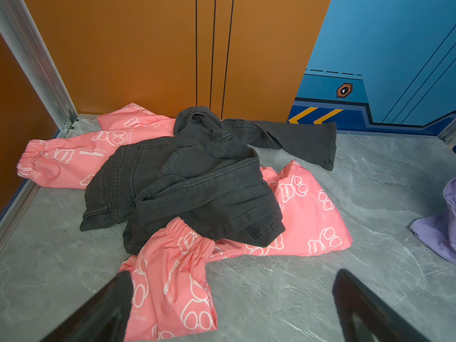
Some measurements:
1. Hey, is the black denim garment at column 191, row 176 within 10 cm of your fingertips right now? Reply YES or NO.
NO
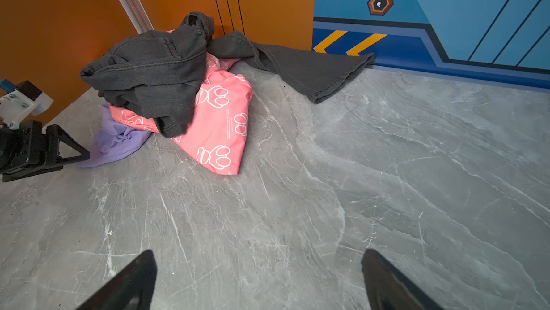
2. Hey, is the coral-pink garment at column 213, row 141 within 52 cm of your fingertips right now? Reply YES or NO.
YES
